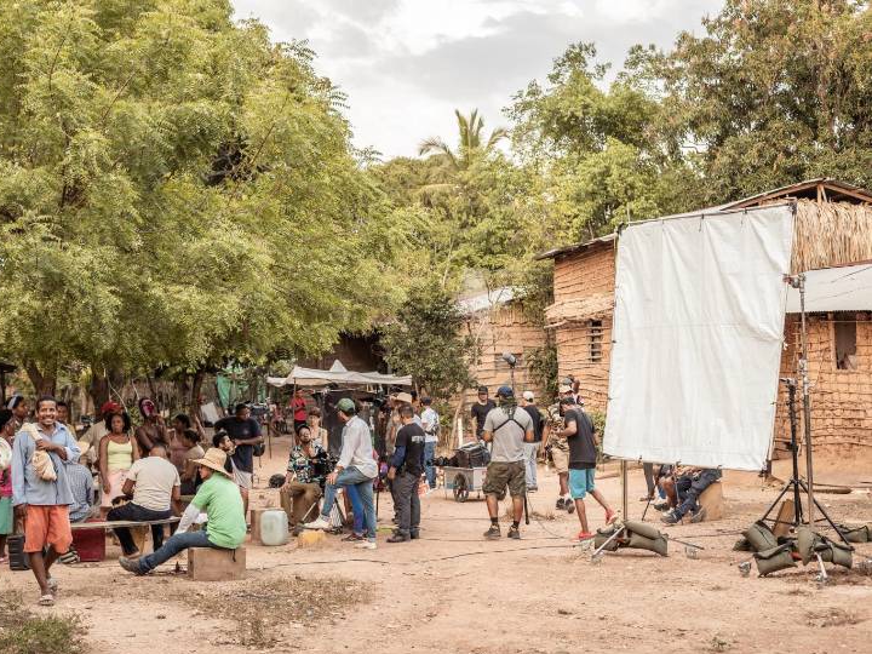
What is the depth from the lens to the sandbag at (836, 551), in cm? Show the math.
Edge pixels: (814, 548), (853, 559)
Actual span across the view ≈ 37.1 cm
Apparent span = √((853 − 814)² + (559 − 548)²) = 41 px
Focal length ≈ 1050 px
Distance from the camera = focal length × actual span ÷ apparent span = 1050 × 37.1 ÷ 41 = 950.1 cm
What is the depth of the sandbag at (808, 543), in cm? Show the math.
Edge pixels: (807, 526), (806, 565)
Actual span across the view ≈ 35.5 cm
Apparent span = √((807 − 806)² + (565 − 526)²) = 39 px
Distance from the camera = focal length × actual span ÷ apparent span = 1050 × 35.5 ÷ 39 = 955.8 cm
